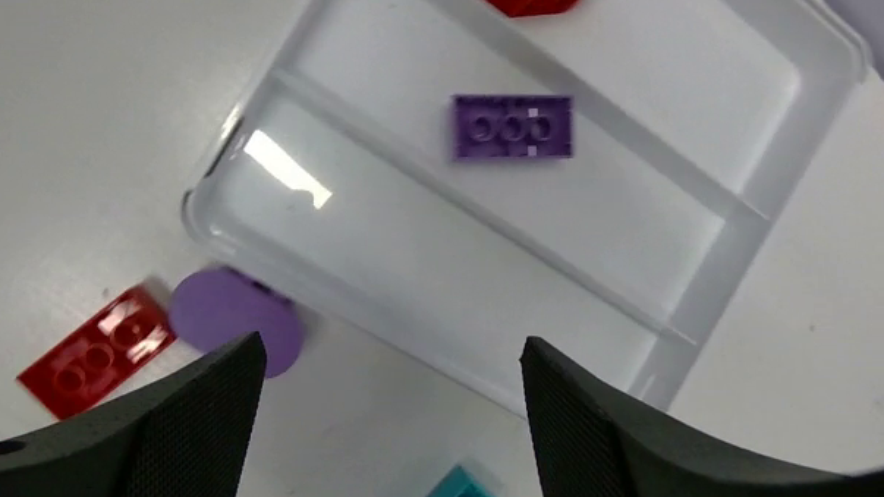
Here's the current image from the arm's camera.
**If I poke the white ribbed container tray @ column 710, row 75 on its right side, will it slide toward the centre of the photo?**
yes

**In the camera image, which side of the purple brick @ column 494, row 125, right or left, is the one farther from the gripper?**
right

